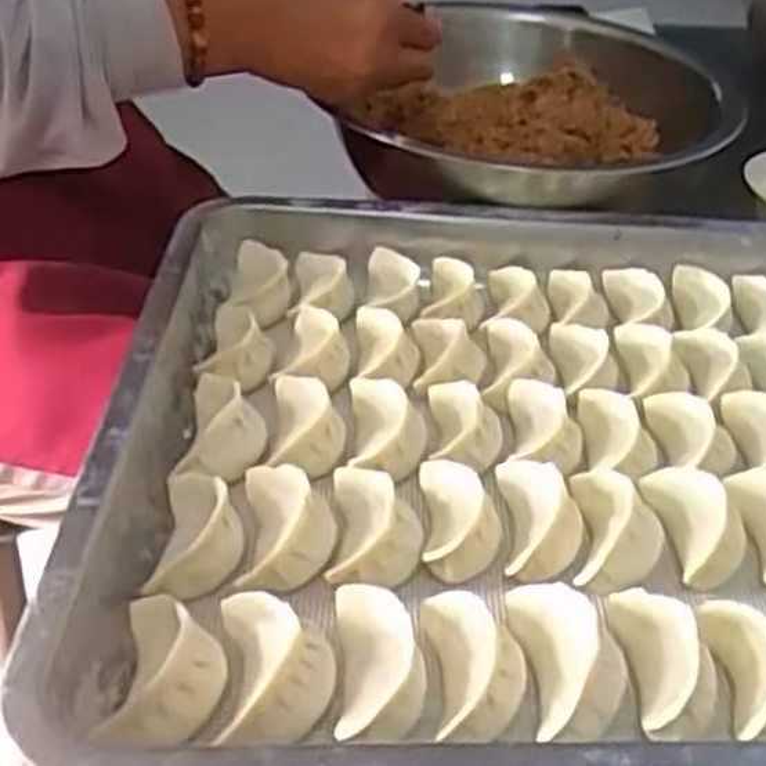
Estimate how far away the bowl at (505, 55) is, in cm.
68.1
